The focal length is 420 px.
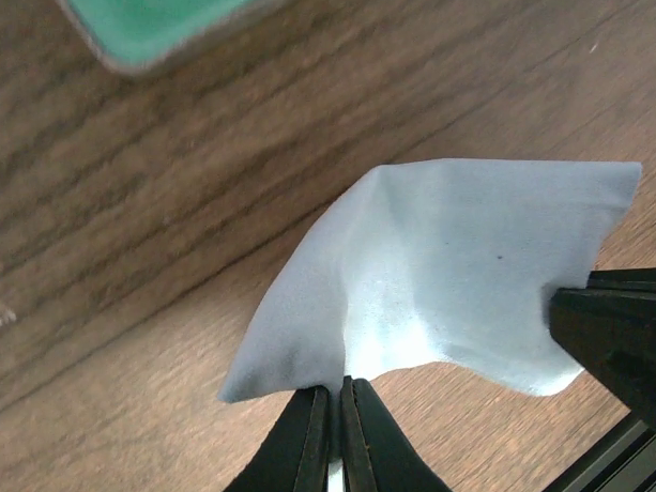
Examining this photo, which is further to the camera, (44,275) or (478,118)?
(478,118)

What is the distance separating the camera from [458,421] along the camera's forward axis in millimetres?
171

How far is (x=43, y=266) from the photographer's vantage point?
0.114m

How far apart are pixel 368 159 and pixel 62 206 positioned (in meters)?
0.090

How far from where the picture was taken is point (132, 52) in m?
0.097

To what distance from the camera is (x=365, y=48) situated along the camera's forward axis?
0.427ft

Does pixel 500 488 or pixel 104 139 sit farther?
pixel 500 488

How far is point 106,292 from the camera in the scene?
0.120 m

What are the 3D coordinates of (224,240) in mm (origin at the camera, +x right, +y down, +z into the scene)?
(-31, -2, 128)

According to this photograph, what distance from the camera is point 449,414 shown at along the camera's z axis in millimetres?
169

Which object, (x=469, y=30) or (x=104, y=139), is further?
(x=469, y=30)

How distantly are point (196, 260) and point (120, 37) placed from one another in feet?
0.199

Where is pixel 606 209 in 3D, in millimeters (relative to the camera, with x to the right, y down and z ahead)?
(66, -9, 98)

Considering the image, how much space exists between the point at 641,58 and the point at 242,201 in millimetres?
168

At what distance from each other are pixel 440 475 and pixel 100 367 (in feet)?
0.456

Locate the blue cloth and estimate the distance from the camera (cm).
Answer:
(446, 268), 11.7 cm

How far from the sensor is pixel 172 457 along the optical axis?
0.135 m

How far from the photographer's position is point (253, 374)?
0.276ft
